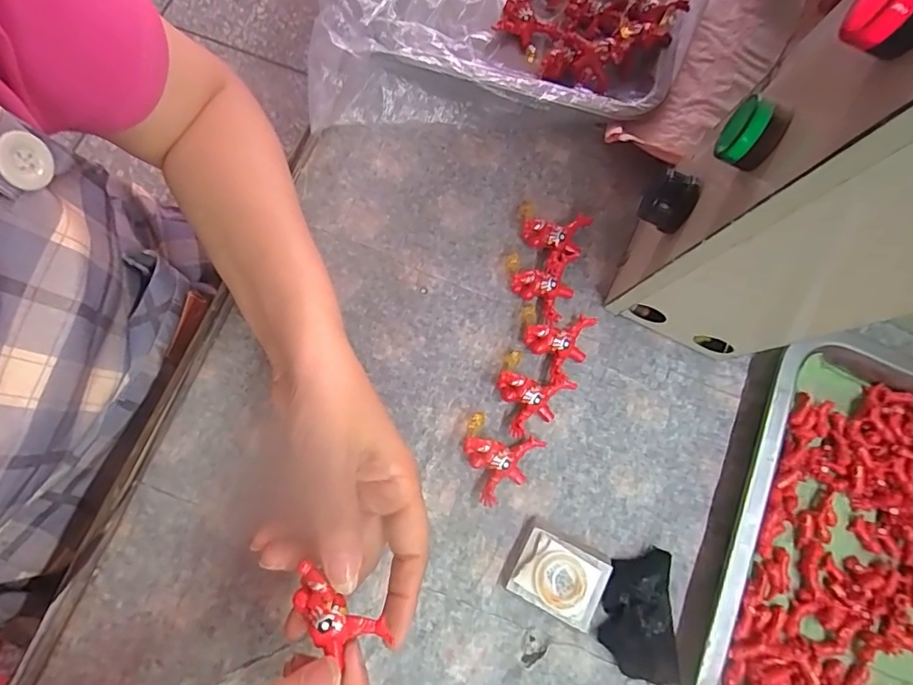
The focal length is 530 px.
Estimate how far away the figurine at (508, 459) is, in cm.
31.5
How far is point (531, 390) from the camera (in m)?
0.316
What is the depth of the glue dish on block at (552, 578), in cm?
29.8
